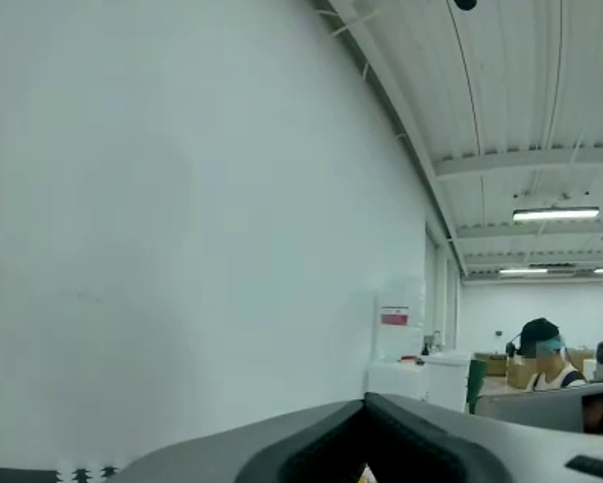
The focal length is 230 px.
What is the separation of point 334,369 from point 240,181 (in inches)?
33.72

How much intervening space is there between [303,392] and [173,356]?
508 millimetres

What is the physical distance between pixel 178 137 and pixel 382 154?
1.45m

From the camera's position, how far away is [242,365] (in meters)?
0.64

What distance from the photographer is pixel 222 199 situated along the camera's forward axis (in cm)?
69.9

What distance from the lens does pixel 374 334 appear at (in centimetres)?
124.2

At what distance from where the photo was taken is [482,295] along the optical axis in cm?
424.4

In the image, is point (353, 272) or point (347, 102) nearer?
point (353, 272)

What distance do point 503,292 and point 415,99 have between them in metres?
5.01

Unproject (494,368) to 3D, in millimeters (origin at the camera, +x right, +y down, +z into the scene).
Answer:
(4328, 2885, 3504)

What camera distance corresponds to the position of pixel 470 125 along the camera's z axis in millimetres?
1727

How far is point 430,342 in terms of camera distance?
2076 mm

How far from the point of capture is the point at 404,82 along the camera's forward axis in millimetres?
1622

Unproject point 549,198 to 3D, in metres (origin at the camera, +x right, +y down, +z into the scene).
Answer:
(3.293, -0.793, 2.015)

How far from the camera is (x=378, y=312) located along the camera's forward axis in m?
1.25

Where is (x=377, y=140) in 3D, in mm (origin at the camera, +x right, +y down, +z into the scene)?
(529, -777, 1625)

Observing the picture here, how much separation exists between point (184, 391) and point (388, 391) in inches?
37.43

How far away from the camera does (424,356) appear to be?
1.74 m

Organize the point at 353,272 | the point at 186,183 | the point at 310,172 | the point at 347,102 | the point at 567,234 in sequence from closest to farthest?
the point at 186,183 → the point at 310,172 → the point at 353,272 → the point at 347,102 → the point at 567,234

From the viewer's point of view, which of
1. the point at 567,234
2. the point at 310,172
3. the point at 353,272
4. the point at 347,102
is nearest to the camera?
the point at 310,172

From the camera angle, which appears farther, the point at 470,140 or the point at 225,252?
the point at 470,140

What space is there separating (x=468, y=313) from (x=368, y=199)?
500.0 centimetres

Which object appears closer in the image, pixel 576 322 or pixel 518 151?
pixel 518 151
